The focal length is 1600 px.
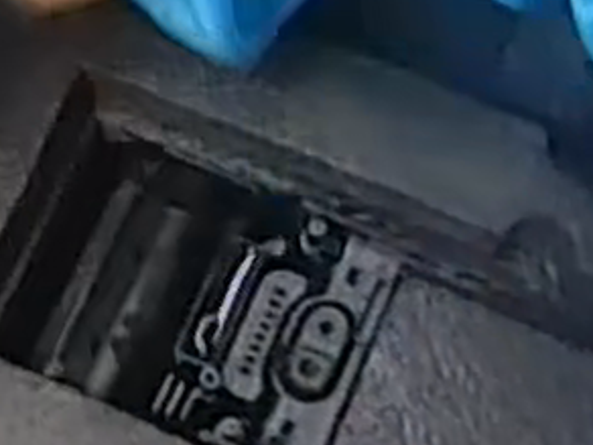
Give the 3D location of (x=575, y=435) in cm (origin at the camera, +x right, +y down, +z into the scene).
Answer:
(7.5, 5.7, 43.3)

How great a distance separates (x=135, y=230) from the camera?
47.9 cm

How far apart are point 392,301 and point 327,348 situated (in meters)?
0.02

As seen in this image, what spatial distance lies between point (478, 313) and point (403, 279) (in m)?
0.02

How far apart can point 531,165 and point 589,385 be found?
6.1 cm

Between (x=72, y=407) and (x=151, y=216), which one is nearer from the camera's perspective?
(x=72, y=407)

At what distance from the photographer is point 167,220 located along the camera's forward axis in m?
0.48

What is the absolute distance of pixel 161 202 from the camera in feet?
1.57

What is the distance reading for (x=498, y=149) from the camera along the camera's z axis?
1.418 ft

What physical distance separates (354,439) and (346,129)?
0.274ft

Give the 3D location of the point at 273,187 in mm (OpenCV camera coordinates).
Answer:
(-7, -10, 447)

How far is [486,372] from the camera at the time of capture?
43.7 centimetres

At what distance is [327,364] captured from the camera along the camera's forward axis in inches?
16.88

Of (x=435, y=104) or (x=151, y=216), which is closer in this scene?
(x=435, y=104)

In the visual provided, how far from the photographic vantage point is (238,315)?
0.44m

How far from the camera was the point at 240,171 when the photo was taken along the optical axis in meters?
0.45

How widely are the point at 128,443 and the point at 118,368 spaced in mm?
71

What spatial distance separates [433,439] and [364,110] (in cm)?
9.0

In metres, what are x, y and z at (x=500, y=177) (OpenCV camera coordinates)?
(0.054, -0.012, 0.430)

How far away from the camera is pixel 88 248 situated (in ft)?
1.59
